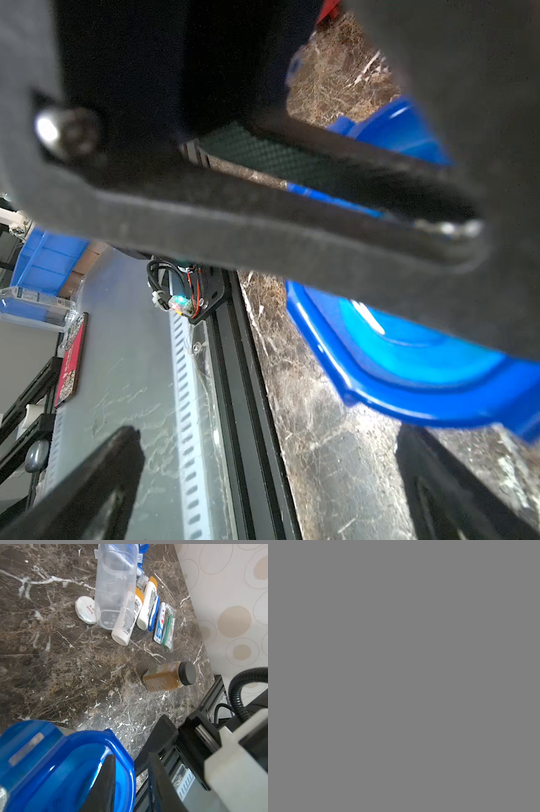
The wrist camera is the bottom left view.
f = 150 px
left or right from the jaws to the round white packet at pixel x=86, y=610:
Left
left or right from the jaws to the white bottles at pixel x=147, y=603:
Right
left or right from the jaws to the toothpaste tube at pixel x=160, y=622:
Right
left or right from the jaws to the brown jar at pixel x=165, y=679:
Right
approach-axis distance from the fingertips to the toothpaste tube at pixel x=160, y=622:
35.1 centimetres
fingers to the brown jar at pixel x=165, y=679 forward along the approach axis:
20.3 centimetres
